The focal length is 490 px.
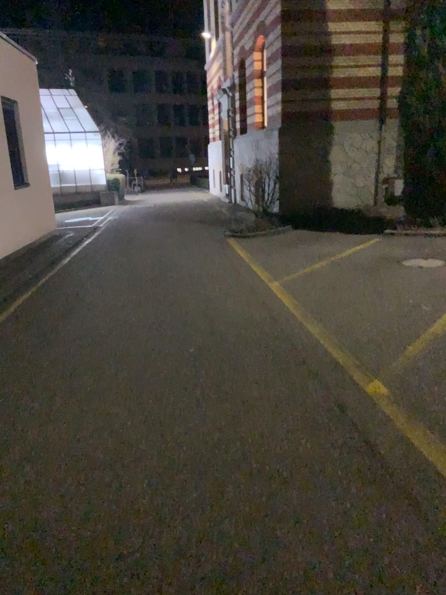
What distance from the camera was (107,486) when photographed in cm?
247

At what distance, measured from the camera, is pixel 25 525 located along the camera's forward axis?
223 cm

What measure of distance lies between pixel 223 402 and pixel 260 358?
811mm

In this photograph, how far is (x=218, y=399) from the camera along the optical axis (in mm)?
3342

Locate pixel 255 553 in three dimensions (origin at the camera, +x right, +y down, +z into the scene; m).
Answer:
(0.14, 1.06, 2.00)

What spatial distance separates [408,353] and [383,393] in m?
0.73

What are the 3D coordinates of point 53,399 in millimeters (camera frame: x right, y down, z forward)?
(-1191, 768, 3471)

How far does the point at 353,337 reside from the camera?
434cm

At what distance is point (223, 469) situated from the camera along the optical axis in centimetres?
256

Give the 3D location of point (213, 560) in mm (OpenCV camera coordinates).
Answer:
(-33, 1083, 1978)

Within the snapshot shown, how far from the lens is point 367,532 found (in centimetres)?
207

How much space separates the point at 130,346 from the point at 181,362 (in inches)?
26.4

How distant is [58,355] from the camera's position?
14.3 feet

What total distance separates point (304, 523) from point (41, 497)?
128 cm

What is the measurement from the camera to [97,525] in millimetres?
2199

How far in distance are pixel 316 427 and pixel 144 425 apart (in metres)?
1.05

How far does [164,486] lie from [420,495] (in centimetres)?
122

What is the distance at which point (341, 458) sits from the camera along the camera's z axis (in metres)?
2.60
